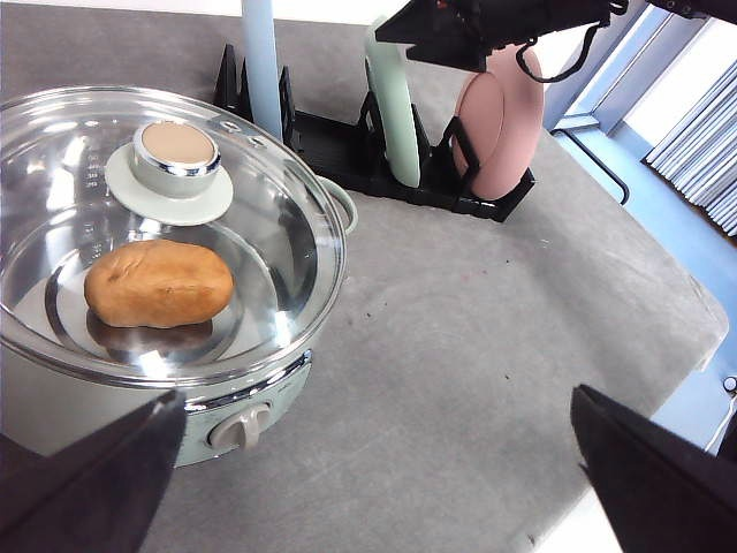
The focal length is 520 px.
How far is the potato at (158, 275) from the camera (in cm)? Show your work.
Physical size ≈ 6.1 cm
Endpoints: (158, 240), (158, 327)
Size in the image = 327 - 240 = 87 px
Distance = focal length · physical size / size in the image = 520 · 6.1 / 87 = 36.5 cm
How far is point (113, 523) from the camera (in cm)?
9.1
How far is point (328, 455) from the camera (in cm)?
42.9
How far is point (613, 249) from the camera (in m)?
0.851
